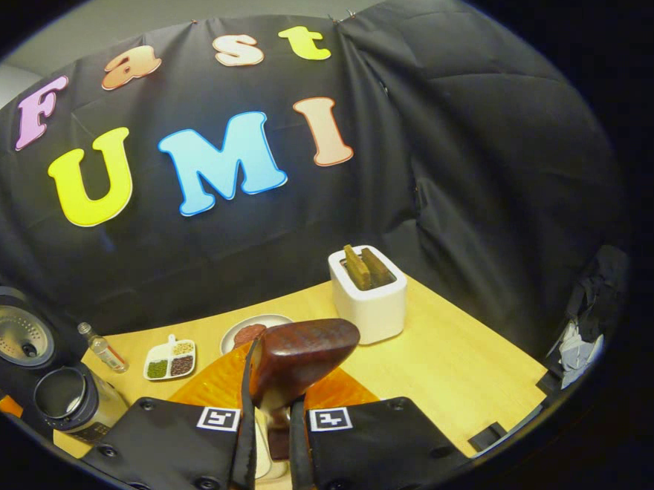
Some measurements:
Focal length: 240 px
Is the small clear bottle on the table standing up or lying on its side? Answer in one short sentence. It is standing upright.
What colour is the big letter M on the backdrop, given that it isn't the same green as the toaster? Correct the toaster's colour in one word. White
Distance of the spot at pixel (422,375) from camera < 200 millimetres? No.
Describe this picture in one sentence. A gripper holds a dark reddish-brown object over a light wooden table with food items and a kitchen appliance on it, in front of a black cloth backdrop with colourful letters.
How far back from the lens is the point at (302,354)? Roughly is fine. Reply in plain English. About 65 millimetres.
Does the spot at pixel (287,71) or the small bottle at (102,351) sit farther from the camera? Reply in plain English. It's the spot at pixel (287,71).
